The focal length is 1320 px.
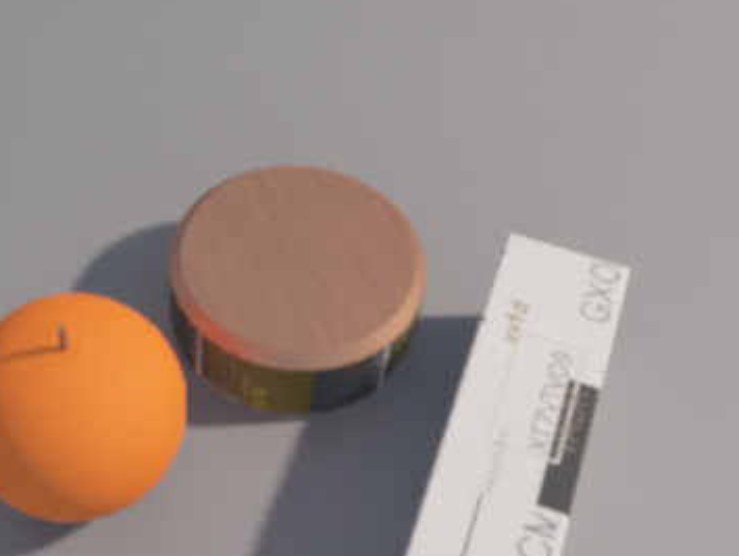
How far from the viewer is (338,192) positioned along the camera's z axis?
1.481 ft

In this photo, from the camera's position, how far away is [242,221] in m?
0.44

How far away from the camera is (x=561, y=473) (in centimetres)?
38.2

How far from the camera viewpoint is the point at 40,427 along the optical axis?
0.36 metres

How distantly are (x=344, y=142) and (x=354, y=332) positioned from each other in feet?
0.39

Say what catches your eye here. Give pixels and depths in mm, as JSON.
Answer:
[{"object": "box", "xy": [483, 554], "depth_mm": 364}, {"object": "can", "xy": [294, 288], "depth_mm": 425}]

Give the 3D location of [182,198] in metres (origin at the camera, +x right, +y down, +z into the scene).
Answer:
(-0.070, -0.029, 0.488)

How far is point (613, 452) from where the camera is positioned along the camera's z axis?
44.2 centimetres

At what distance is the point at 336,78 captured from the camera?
1.751ft

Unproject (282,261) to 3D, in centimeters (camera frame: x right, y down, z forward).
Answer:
(-2.9, -0.5, 43.1)

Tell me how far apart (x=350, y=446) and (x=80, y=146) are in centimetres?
16.2

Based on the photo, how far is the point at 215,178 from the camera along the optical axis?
0.50 m

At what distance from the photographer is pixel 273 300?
0.42m
